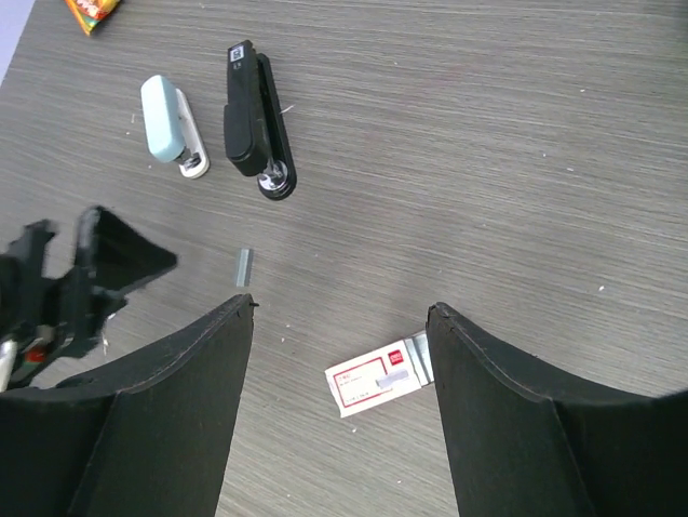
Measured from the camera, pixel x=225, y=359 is 11.8 cm away.
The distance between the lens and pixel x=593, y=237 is 30.3 cm.
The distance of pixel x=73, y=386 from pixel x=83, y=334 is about 18.6 cm.
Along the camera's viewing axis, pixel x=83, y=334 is 22.9 cm out.
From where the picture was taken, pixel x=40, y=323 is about 23.4 cm away.
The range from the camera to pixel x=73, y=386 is 7.1 cm.
